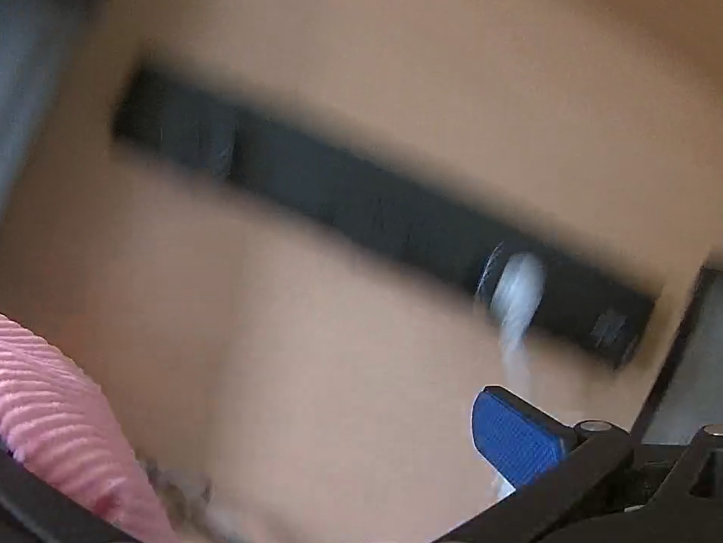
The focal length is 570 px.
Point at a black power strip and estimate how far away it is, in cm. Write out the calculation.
Position in the image: (354, 205)
Edge pixels: (366, 251), (403, 171)
Apparent span = √((403 − 366)² + (251 − 171)²) = 88 px
Actual span ≈ 7.1 cm
Depth = focal length × actual span ÷ apparent span = 570 × 7.1 ÷ 88 = 46.0 cm
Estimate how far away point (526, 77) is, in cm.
44.6
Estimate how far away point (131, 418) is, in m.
0.49
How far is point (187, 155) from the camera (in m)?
0.46
